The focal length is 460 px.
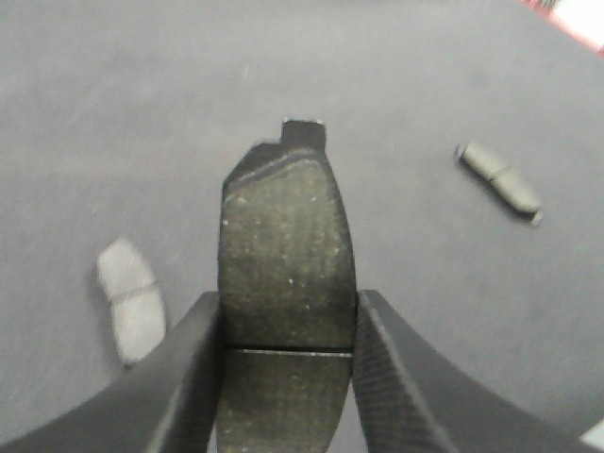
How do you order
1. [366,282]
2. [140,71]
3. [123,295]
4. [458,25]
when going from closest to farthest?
1. [123,295]
2. [366,282]
3. [140,71]
4. [458,25]

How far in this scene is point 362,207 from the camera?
0.439 meters

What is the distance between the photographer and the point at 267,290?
109mm

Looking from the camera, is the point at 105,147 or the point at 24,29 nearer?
the point at 105,147

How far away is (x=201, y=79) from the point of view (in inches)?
20.83

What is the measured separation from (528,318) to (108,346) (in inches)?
12.88

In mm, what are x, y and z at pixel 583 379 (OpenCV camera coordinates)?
(226, 135, 362)

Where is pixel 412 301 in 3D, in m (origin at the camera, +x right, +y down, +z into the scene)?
(0.098, 0.078, 0.379)

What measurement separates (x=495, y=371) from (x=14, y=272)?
360 mm

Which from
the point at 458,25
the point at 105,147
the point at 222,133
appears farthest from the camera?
the point at 458,25

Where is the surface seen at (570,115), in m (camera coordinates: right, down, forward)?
(0.370, -0.119, 0.624)

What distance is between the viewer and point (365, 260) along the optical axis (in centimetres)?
39.7

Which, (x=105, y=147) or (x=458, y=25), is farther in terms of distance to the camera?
(x=458, y=25)

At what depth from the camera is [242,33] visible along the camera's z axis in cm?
61.4

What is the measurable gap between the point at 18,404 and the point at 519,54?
76.0 cm

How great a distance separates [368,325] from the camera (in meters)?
0.102

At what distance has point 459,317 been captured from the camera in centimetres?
37.7

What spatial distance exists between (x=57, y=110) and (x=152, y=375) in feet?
1.446

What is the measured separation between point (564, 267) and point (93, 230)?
0.416 metres

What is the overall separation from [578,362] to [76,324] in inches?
14.91

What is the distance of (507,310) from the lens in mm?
391

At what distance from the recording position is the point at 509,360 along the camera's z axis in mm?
360

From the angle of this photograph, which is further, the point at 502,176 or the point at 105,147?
the point at 502,176
